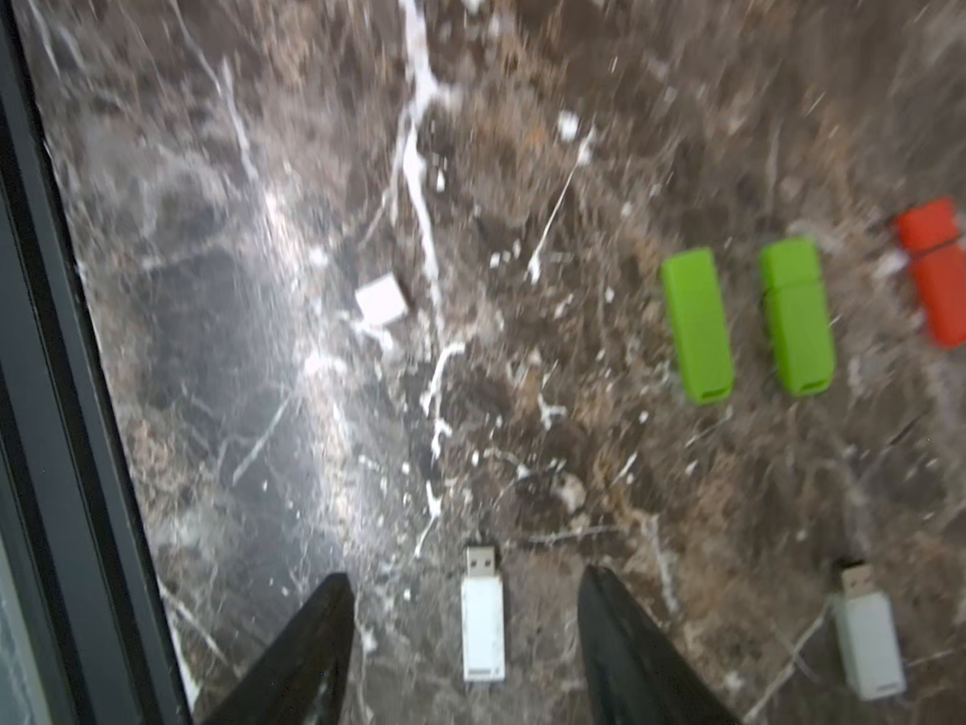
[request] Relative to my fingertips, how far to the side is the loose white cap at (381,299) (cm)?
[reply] 3.8 centimetres left
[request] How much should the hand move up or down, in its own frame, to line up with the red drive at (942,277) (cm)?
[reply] 4.3 centimetres up
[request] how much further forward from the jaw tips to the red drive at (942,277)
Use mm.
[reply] approx. 101 millimetres
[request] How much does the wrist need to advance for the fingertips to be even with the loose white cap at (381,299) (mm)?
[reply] approx. 99 millimetres
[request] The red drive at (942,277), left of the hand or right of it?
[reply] right
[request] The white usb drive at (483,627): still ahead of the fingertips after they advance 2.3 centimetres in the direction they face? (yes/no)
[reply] yes
